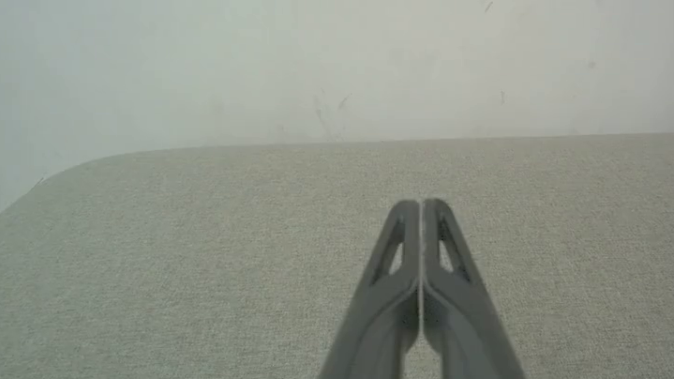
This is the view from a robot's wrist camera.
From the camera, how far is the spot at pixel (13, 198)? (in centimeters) 82.1
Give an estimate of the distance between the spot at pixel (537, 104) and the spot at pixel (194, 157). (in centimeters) 45.2
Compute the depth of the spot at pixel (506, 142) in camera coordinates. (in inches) 18.1
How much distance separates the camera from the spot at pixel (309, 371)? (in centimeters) 26.9
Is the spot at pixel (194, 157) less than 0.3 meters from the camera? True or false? false
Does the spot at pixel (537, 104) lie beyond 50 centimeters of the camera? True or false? true
